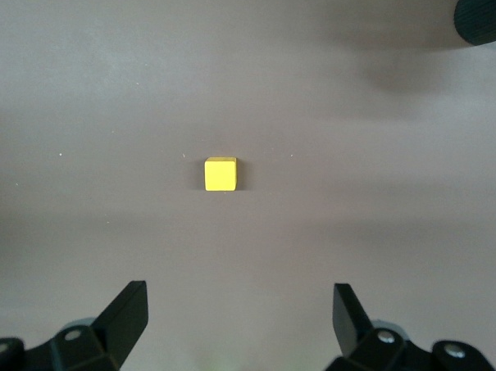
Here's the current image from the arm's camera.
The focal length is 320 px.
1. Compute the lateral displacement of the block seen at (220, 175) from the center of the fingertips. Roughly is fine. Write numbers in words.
Left two inches.
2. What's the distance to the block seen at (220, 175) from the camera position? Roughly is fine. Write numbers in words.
Twenty inches.
